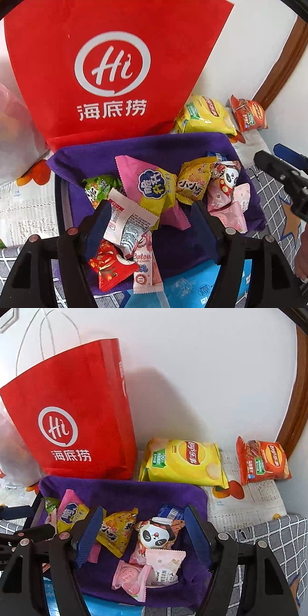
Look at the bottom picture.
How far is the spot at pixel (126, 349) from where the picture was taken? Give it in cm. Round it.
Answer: 23 cm
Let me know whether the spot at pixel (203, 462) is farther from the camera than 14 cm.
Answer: yes
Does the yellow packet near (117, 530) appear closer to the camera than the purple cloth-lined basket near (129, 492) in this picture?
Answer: yes
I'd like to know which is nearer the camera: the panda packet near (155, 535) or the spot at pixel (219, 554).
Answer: the spot at pixel (219, 554)
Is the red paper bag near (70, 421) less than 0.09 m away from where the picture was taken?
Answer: no
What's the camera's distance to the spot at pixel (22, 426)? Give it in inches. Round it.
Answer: 8 in
